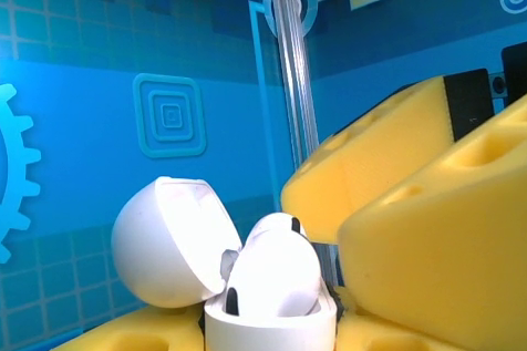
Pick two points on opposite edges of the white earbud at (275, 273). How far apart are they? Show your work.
Physical size ≈ 1.4 cm
Endpoints: (231, 273), (320, 273)
Size in the image = 320 − 231 = 89 px
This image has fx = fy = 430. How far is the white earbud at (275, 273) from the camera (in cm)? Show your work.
Depth = focal length × physical size / size in the image = 430 × 1.4 / 89 = 6.8 cm
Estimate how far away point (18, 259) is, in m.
0.43
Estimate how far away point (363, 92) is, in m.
0.73
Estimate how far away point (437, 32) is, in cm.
64.7
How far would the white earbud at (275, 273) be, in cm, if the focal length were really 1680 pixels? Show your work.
Depth = focal length × physical size / size in the image = 1680 × 1.4 / 89 = 26.4 cm
